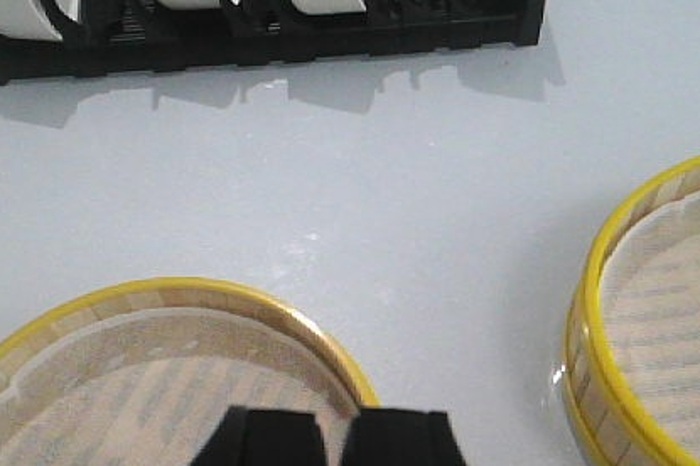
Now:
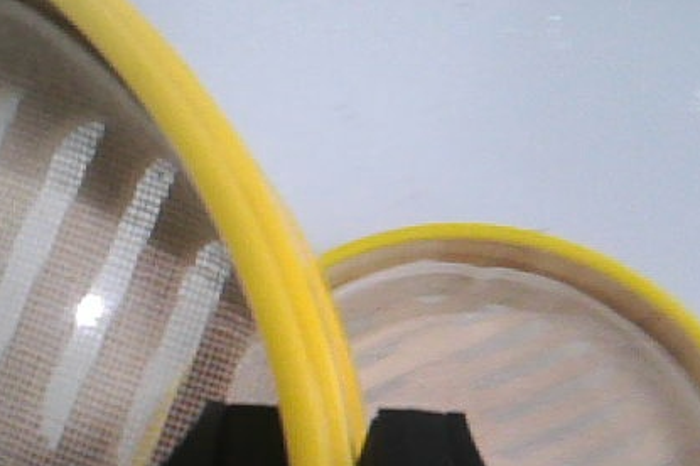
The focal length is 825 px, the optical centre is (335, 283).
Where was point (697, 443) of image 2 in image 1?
out of view
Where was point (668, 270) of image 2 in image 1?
out of view
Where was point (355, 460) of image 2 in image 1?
on the gripper
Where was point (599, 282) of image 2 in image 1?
out of view
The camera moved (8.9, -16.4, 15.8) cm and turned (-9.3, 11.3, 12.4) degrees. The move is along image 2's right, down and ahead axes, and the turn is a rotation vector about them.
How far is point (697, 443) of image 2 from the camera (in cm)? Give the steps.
In image 1: out of view, so can't triangulate
Depth ≈ 30.2 cm
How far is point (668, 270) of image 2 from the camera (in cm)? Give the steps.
In image 1: out of view, so can't triangulate
Depth ≈ 36.5 cm
